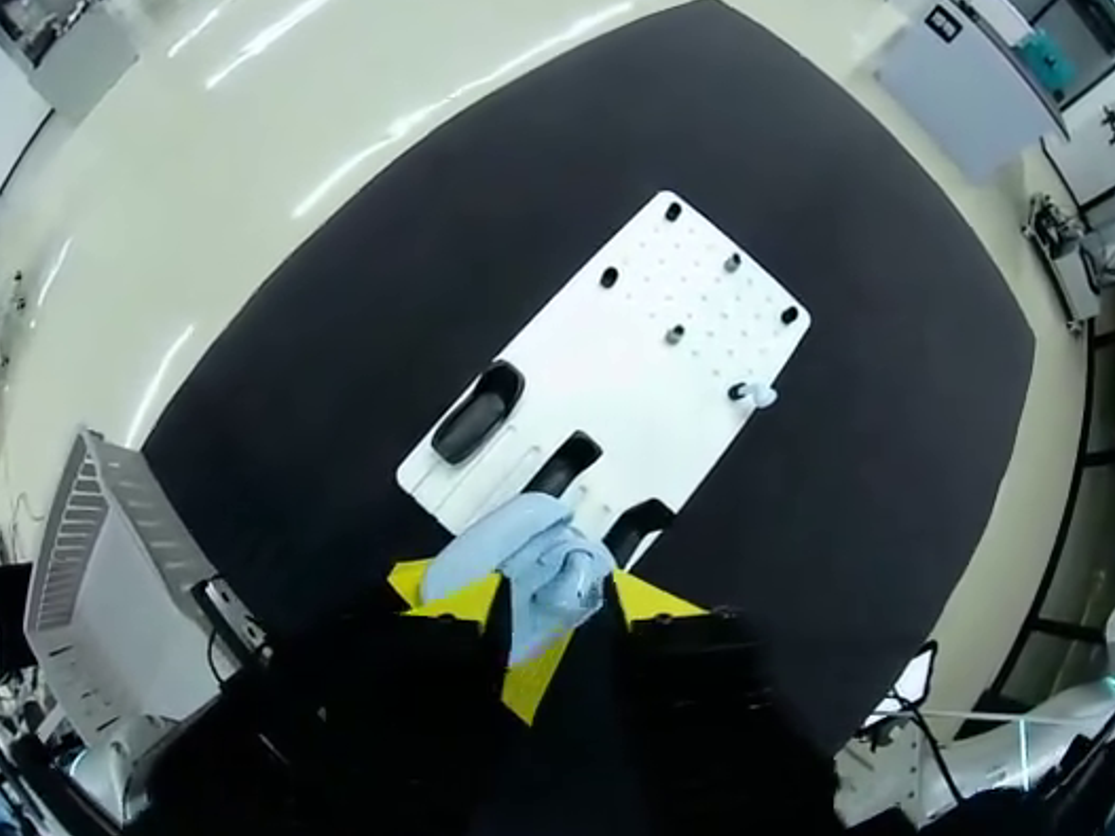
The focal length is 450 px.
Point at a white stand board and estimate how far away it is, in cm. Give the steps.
Location: (604, 371)
Opposite edges: (528, 325), (697, 485)
Apparent span = sqrt((697 - 528)^2 + (485 - 325)^2) = 233 px
Physical span: about 15.7 cm
Distance = focal length * physical span / apparent span = 450 * 15.7 / 233 = 30.3 cm
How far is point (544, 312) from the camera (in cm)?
29.8
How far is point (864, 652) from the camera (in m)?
0.295
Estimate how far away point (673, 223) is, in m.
0.317
